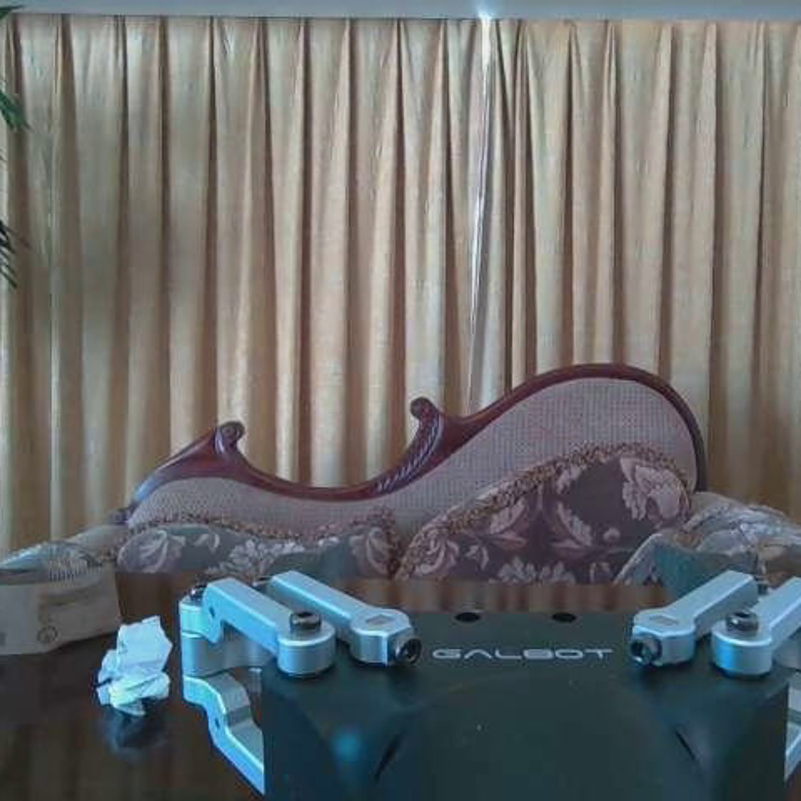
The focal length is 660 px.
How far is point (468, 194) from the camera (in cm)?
236.0
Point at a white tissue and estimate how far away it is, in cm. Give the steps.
Position in the image: (132, 675)
Edges: (132, 713), (136, 623)
Span in pixels = sqrt((136 - 132)^2 + (713 - 623)^2) = 90 px
Physical span ≈ 6.1 cm
Depth = focal length * physical span / span in pixels = 660 * 6.1 / 90 = 44.7 cm
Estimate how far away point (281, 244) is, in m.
2.380
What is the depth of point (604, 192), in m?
2.395
